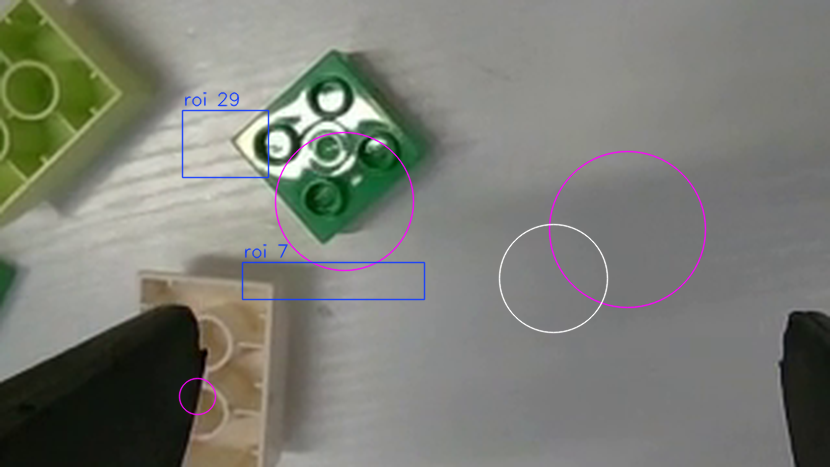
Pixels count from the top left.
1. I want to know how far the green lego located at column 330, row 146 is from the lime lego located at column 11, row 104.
2.8 inches
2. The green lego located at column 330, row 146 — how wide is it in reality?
1.3 inches
